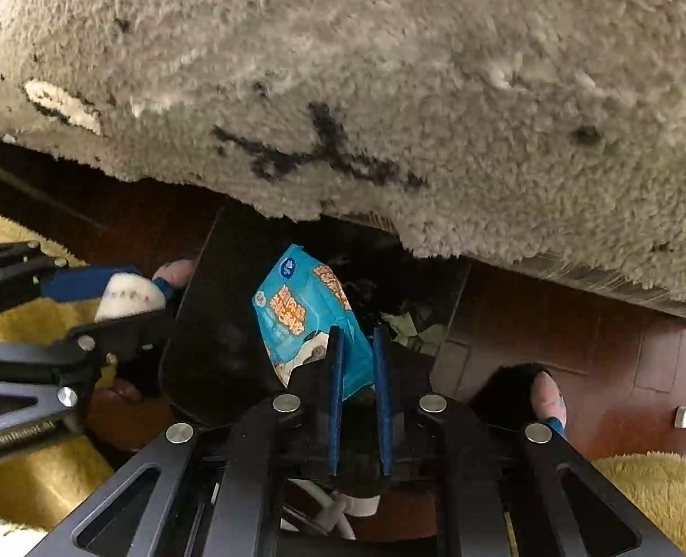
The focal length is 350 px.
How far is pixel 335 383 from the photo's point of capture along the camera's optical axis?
0.09 metres

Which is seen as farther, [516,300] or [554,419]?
[516,300]

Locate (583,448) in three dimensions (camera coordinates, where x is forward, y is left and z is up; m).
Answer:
(0.358, -0.337, -0.250)

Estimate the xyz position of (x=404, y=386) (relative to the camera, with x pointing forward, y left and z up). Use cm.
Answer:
(8.5, -1.6, -2.8)

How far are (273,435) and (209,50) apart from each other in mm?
114

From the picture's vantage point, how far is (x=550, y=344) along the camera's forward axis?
0.40m

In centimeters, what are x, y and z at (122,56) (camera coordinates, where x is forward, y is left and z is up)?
(9.8, 9.3, 8.9)

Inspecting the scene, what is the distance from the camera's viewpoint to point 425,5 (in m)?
0.06

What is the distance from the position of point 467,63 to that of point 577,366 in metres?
0.47

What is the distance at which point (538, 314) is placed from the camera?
1.352ft

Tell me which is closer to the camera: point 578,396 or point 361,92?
point 361,92

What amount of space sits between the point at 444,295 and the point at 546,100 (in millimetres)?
175

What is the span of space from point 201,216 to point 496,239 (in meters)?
0.52

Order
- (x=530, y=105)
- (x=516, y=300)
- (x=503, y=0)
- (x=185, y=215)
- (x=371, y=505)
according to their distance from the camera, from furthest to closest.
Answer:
1. (x=185, y=215)
2. (x=516, y=300)
3. (x=371, y=505)
4. (x=530, y=105)
5. (x=503, y=0)

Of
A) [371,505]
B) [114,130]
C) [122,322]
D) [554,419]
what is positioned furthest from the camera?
[371,505]

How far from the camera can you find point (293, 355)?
14.6 cm

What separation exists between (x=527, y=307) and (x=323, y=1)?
0.45 metres

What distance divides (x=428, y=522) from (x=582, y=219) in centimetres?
45.9

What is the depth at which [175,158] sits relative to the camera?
183 mm

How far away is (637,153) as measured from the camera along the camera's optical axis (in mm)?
61

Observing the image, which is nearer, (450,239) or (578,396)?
(450,239)

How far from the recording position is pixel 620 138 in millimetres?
61

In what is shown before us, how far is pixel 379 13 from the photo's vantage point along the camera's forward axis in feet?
0.20
